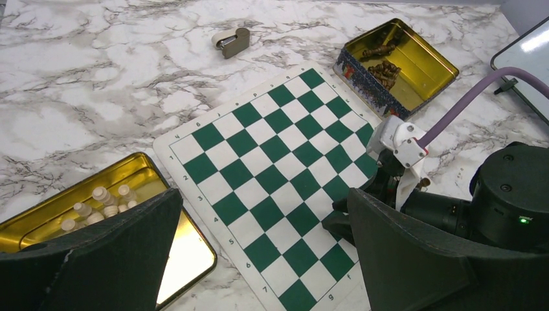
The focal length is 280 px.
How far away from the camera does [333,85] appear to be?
51.9 cm

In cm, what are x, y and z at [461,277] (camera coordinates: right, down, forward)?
(3.9, 2.5, 5.9)

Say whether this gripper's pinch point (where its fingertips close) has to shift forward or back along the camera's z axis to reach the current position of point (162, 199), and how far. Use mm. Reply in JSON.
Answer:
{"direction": "back", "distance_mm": 24}

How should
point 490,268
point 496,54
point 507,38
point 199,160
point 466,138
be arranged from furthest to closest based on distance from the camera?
point 507,38 → point 496,54 → point 466,138 → point 199,160 → point 490,268

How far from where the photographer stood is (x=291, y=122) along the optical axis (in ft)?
1.54

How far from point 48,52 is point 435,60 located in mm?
683

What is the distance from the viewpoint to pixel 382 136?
24.1cm

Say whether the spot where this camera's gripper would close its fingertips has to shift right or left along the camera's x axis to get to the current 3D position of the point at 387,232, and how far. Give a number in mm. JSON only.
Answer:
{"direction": "right", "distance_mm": 46}

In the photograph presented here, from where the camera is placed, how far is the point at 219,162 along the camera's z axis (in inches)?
16.33

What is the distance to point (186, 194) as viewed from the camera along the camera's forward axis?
0.39 m

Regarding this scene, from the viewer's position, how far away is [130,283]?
0.318 feet

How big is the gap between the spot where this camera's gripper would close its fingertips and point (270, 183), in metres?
0.27

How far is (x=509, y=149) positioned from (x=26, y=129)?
0.55 meters

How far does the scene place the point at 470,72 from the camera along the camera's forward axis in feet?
2.01

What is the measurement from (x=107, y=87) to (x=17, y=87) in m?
0.12

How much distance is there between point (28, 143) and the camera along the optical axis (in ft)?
1.24

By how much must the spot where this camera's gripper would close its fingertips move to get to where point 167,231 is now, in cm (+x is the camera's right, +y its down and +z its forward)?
(-4.4, 1.5, -1.9)

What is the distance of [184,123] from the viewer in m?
0.43

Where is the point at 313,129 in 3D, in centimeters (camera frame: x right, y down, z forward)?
(6.0, -4.9, 47.0)

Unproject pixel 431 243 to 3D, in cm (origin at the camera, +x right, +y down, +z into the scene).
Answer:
(4.3, 2.3, 7.7)

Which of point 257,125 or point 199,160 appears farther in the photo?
point 257,125

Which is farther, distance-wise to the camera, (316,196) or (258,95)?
(258,95)

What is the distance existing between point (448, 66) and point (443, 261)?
1.901ft

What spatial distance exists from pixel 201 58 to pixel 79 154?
0.25m

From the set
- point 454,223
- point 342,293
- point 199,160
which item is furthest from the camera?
point 199,160

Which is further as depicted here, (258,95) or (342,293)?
(258,95)

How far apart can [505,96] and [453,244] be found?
70.7cm
